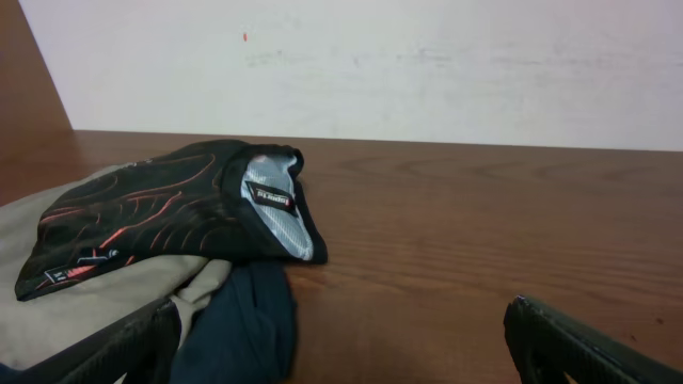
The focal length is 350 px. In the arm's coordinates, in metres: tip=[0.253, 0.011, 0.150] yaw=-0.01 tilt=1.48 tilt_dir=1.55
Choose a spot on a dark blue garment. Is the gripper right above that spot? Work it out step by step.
Dark blue garment: at (236, 351)
Spot straight below the gripper: below the picture
Gap right in the picture ≈ -0.066 m
Gap up in the picture ≈ 0.075 m
Picture right, in the arm's axes = (cos(yaw), sin(yaw)) = (cos(-0.01), sin(-0.01)) = (1.000, -0.010)
Picture up, in the arm's axes = (-sin(yaw), cos(yaw)) = (0.010, 1.000)
Move = gap right * picture right + gap up * picture up = -0.066 * (1.000, -0.010) + 0.075 * (0.010, 1.000) = (-0.065, 0.076) m
Target = tip + move = (0.253, 0.011) + (-0.065, 0.076) = (0.188, 0.087) m
Distance to move = sqrt((-0.065)^2 + 0.076^2) = 0.100 m
Lined up (within 0.02 m)? 0.100 >= 0.02, so no
